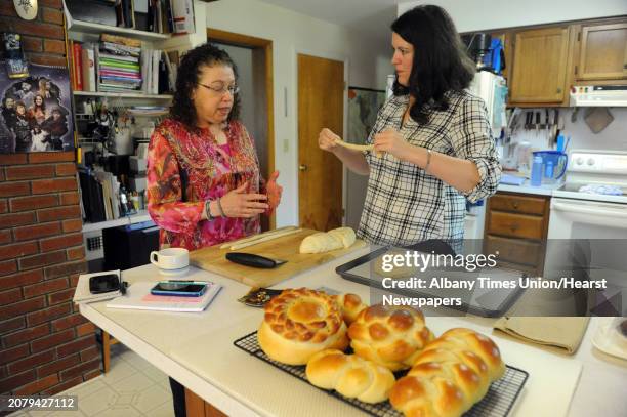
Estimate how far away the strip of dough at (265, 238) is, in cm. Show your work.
Edge pixels: (228, 248), (298, 228)
Physical size ~ 24.7 cm
Size in the image = sqrt((298 - 228)**2 + (248 - 228)**2) = 73 px
Focal length ~ 430 px
Distance from the camera = focal length * physical size / size in the image = 430 * 24.7 / 73 = 145.5 cm
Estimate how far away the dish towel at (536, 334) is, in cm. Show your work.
Edge pixels: (493, 329), (586, 329)
Physical size ~ 18.1 cm
Size in the image = 586 - 493 = 93 px
Distance from the camera = focal length * physical size / size in the image = 430 * 18.1 / 93 = 83.7 cm
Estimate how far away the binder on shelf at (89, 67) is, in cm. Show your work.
Edge pixels: (88, 43), (89, 91)
Physical size ~ 24.9 cm
Size in the image = sqrt((89 - 88)**2 + (91 - 43)**2) = 48 px
Distance from the camera = focal length * physical size / size in the image = 430 * 24.9 / 48 = 223.1 cm
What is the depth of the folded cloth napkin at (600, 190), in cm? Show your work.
Edge pixels: (578, 188), (623, 190)
Physical size ~ 30.0 cm
Size in the image = sqrt((623 - 578)**2 + (190 - 188)**2) = 45 px
Distance from the camera = focal length * physical size / size in the image = 430 * 30.0 / 45 = 286.7 cm
